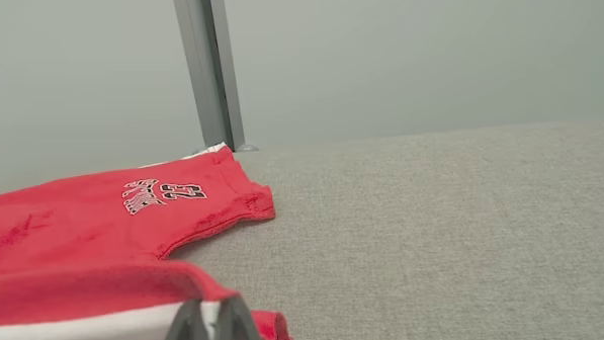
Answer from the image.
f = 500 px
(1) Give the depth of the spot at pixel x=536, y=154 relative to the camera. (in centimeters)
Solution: 41.4
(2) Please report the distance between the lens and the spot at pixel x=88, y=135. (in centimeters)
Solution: 81.2
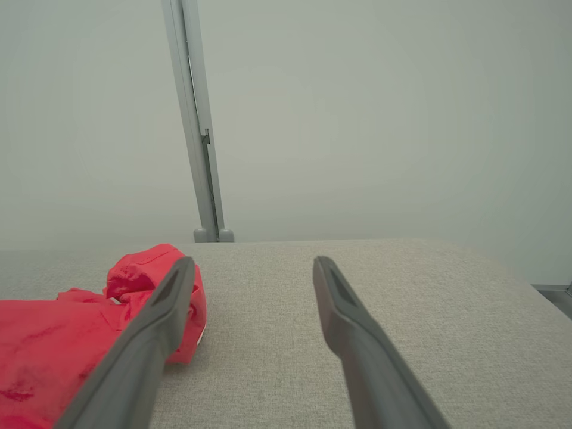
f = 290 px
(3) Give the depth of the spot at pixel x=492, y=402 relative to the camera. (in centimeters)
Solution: 23.8
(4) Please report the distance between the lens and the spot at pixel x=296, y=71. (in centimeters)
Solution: 65.3
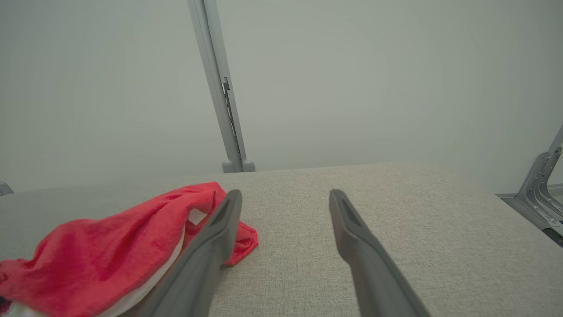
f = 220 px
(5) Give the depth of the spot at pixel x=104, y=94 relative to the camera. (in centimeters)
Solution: 65.2
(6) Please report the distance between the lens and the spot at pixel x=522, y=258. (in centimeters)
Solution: 21.4
